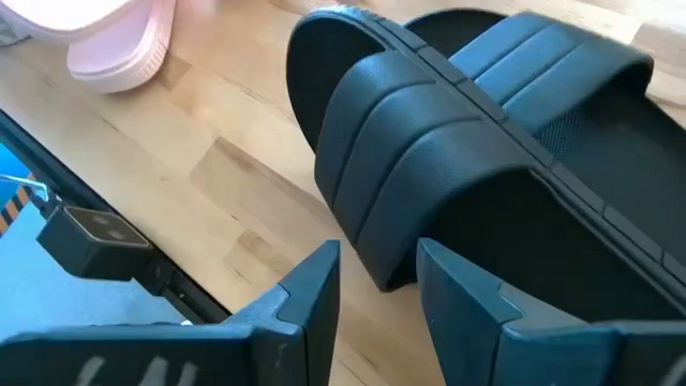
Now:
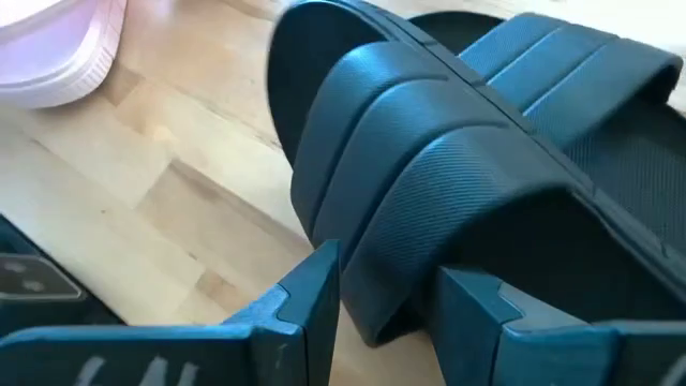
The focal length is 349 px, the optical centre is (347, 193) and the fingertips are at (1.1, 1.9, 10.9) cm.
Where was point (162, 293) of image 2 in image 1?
[210, 246]
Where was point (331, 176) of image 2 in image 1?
[345, 164]
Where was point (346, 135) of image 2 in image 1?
[356, 132]
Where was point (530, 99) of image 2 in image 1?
[512, 91]
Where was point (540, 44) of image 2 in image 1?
[525, 44]
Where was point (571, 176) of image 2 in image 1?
[533, 157]
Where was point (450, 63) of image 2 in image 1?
[439, 67]
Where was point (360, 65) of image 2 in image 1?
[365, 76]
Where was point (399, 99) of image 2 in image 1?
[395, 103]
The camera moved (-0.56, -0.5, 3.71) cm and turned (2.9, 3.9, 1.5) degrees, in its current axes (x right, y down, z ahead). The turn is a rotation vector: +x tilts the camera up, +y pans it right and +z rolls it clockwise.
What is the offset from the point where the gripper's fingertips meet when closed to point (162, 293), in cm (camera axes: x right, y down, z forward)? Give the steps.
Same point in image 1: (210, 246)
Lens distortion: small
Without the rotation = (210, 246) rotated by (-2.9, -3.9, -1.5) degrees = (182, 270)
Shift in y = 270 - 293 = -23 px
Pixels from centre = 270 - 193 = 77 px
Depth = (focal length * move down - pixels from centre * move ahead) / shift = (349 * (-0.5) - 77 * 3.71) / (-23) = (-174.5 - 285.67) / (-23) = -460.17 / (-23) = 20.0 cm
Right of the camera ~ -10.8 cm
Down from the camera ~ 5.8 cm
From the fingertips = (right, down, depth) - fingertips = (-10.8, 5.8, 20.0) - (1.1, 1.9, 10.9) = (-11.9, 3.9, 9.1) cm
Between the fingers? no
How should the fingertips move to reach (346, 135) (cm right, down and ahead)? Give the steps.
Same point in image 1: (356, 132)
Lens distortion: small, but the point shifts too little to triangulate reliably
Estimated depth ~ 10.6 cm
Right of the camera = (x - centre x) * depth / focal length = (346 - 347) * 10.6 / 349 = 0.0 cm
Down from the camera = (y - centre y) * depth / focal length = (135 - 193) * 10.6 / 349 = -1.8 cm
From the fingertips = (right, down, depth) - fingertips = (0.0, -1.8, 10.6) - (1.1, 1.9, 10.9) = (-1.1, -3.7, -0.3) cm
Between the fingers? no
